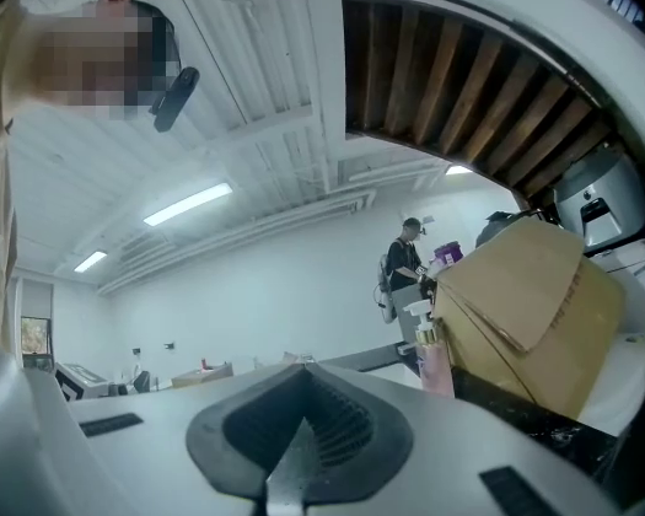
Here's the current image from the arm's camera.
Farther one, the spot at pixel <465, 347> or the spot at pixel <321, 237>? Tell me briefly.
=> Farther: the spot at pixel <321, 237>
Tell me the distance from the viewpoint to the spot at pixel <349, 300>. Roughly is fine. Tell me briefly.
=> Maybe 2.8 meters.
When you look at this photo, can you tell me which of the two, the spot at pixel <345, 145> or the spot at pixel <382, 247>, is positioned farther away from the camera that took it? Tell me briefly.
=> Farther: the spot at pixel <382, 247>
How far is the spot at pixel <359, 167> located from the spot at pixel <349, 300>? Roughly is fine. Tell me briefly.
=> ~2.0 meters
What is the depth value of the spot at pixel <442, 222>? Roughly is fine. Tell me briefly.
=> It's 3.0 meters away.
